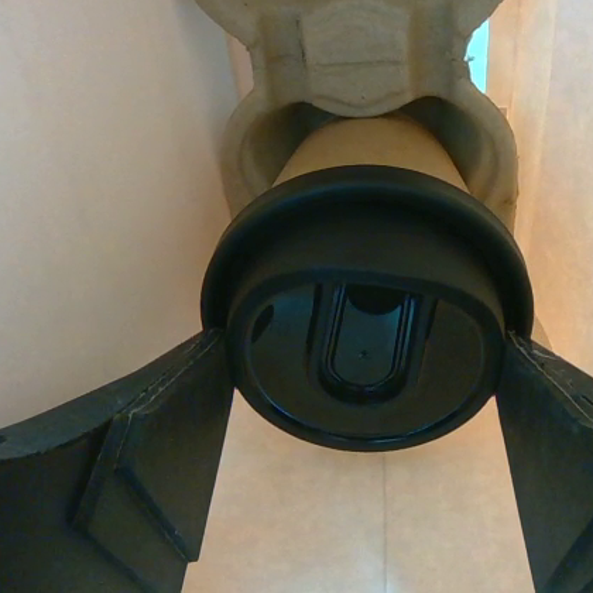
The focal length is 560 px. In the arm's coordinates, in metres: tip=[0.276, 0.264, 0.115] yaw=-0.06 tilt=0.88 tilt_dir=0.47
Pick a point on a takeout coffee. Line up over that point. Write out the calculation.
Takeout coffee: at (366, 340)
Spot straight below the gripper: (354, 322)
Offset right in the image ≈ -0.007 m (measured in the arm's xy plane; from this camera angle, the point appears right of the landing spot)
Offset up in the image ≈ 0.004 m
Image right, in the arm's axes = (cos(yaw), sin(yaw)) = (cos(-0.06), sin(-0.06)) = (0.998, -0.060)
Image up, in the arm's axes = (-sin(yaw), cos(yaw)) = (0.060, 0.998)
Move = offset right · image right + offset up · image up = -0.007 · (0.998, -0.060) + 0.004 · (0.060, 0.998) = (-0.007, 0.004) m
New position = tip + move = (0.276, 0.264) + (-0.007, 0.004) = (0.269, 0.268) m
Distance to move = √((-0.007)² + 0.004²) = 0.008 m
Lined up to begin with (within 0.02 m)? 0.008 < 0.02, so yes
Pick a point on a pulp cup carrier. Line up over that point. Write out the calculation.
Pulp cup carrier: at (348, 16)
Spot straight below the gripper: (354, 322)
Offset right in the image ≈ 0.050 m
Offset up in the image ≈ 0.071 m
Image right, in the arm's axes = (cos(yaw), sin(yaw)) = (cos(-0.06), sin(-0.06)) = (0.998, -0.060)
Image up, in the arm's axes = (-sin(yaw), cos(yaw)) = (0.060, 0.998)
Move = offset right · image right + offset up · image up = 0.050 · (0.998, -0.060) + 0.071 · (0.060, 0.998) = (0.054, 0.068) m
New position = tip + move = (0.276, 0.264) + (0.054, 0.068) = (0.330, 0.332) m
Distance to move = √(0.054² + 0.068²) = 0.087 m
Lined up to begin with (within 0.02 m)? 0.087 ≥ 0.02, so no
